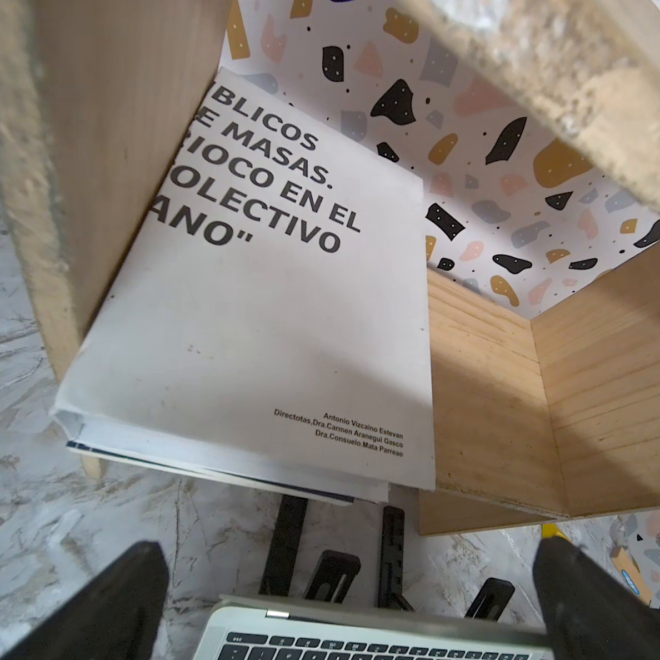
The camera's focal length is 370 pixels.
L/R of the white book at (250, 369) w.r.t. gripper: left
